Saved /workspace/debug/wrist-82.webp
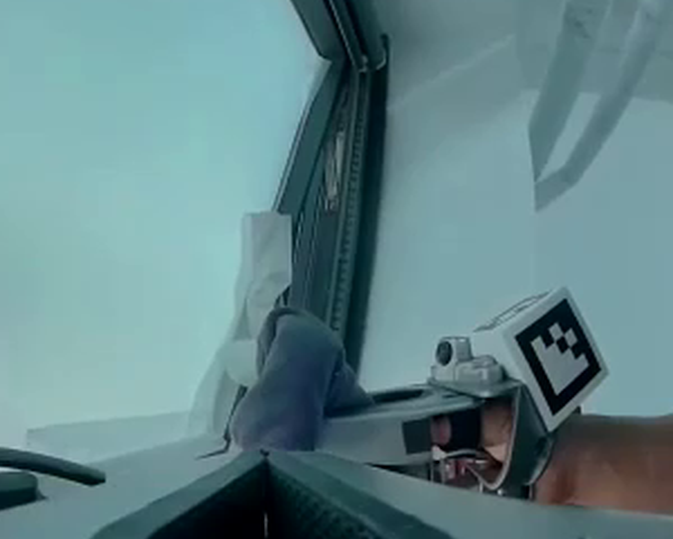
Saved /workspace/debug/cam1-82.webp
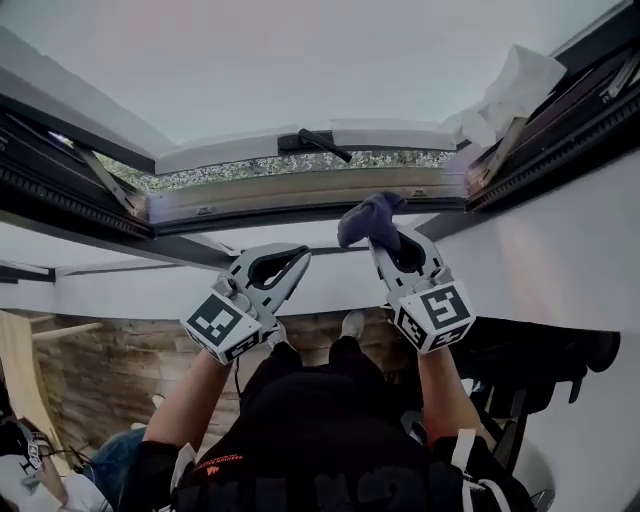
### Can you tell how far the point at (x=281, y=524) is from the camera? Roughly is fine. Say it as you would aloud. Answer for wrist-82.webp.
Nine centimetres.

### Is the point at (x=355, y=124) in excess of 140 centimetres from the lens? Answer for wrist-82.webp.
No.

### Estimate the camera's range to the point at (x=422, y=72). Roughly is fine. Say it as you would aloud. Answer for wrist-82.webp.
Sixty-five centimetres.

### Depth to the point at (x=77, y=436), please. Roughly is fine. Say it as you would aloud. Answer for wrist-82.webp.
Twenty-seven centimetres.

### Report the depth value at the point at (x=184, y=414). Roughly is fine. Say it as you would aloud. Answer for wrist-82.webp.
Forty-six centimetres.

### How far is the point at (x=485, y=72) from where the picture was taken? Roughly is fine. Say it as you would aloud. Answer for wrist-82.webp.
Sixty-two centimetres.

